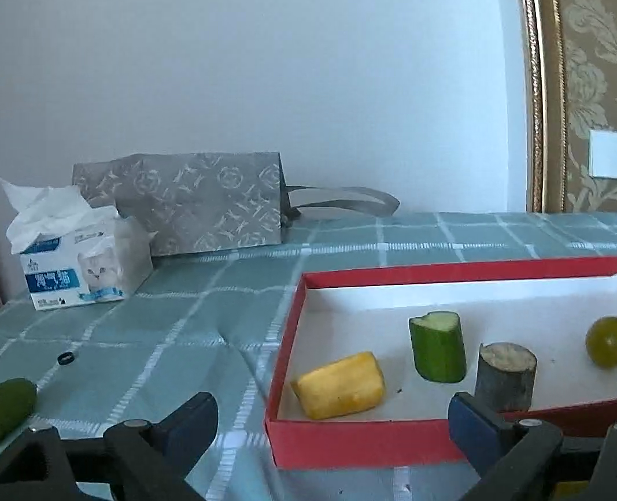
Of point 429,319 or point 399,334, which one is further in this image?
point 399,334

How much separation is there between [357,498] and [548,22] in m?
0.782

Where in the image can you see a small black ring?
[65,357]

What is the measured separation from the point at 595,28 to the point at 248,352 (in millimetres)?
806

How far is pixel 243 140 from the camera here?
80.9 cm

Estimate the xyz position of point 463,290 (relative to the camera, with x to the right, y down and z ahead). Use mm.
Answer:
(131, 32, 351)

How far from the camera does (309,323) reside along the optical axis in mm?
336

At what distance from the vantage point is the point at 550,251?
463mm

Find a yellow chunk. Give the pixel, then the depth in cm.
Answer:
[340,386], 22.7 cm

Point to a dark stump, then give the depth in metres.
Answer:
(506, 376), 0.203 metres

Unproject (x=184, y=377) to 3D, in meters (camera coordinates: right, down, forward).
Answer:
(-0.088, 0.087, 0.285)

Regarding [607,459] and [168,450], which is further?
[168,450]

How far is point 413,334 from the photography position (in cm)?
25.5

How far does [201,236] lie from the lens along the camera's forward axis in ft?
1.741

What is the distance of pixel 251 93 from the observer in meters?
0.782

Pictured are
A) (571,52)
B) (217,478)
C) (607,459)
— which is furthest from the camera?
(571,52)

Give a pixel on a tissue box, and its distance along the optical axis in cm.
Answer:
[78,263], 41.0 cm

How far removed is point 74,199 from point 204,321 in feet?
0.680

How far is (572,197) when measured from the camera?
0.691 metres

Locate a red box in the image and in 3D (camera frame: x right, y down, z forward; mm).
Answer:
[356, 445], at (21, 89, 184)

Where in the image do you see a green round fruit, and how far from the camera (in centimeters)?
(610, 342), 22.7 centimeters

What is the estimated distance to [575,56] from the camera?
2.025 feet

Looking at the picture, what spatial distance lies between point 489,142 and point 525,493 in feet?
2.653
